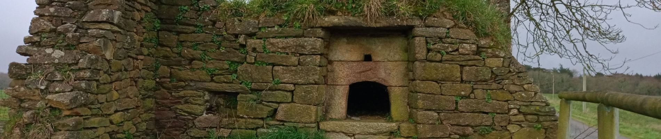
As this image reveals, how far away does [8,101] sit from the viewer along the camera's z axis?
3.66m

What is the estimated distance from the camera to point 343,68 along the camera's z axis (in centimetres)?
501

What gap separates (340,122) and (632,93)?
348 centimetres

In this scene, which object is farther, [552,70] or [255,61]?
[552,70]

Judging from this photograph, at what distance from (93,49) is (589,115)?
477cm

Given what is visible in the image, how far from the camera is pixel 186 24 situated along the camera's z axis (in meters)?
4.86

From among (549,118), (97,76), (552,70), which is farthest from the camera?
(552,70)

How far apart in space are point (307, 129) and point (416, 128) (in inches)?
52.4

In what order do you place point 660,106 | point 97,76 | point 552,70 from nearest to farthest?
point 660,106 → point 97,76 → point 552,70

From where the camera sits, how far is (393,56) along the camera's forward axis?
16.4ft

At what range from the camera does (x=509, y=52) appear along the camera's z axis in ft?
15.3

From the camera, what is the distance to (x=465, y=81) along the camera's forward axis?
454 centimetres

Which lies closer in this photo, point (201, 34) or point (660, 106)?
point (660, 106)

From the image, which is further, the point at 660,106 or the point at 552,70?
the point at 552,70

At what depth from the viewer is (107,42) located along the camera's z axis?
12.6 ft

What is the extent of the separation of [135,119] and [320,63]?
227 cm

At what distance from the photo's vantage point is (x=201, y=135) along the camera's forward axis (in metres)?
4.82

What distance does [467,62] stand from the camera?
4.52m

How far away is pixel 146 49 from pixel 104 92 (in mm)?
904

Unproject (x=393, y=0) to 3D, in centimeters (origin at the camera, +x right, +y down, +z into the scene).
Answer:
(76, -83, 455)

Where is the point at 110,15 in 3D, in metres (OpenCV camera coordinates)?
(-2.25, -0.55, 3.85)

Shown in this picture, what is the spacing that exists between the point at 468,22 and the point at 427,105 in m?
1.14

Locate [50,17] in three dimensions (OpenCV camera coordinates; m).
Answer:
(-2.81, -0.52, 3.80)
